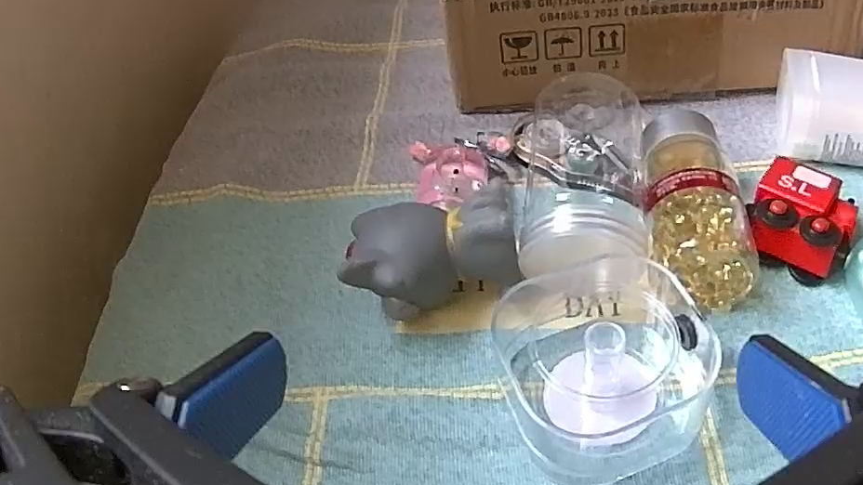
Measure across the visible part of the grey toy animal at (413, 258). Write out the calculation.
Actual size ~ 7.3 cm
Endpoints: (339, 277), (514, 233)
Apparent size = sqrt((514 - 339)**2 + (277 - 233)**2) = 180 px
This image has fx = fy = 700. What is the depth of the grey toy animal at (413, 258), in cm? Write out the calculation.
Distance = focal length * actual size / apparent size = 700 * 7.3 / 180 = 28.4 cm
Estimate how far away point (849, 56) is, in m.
0.386
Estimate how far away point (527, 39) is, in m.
0.374
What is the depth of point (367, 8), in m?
0.522
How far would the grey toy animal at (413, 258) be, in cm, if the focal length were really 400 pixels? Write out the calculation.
Distance = focal length * actual size / apparent size = 400 * 7.3 / 180 = 16.2 cm
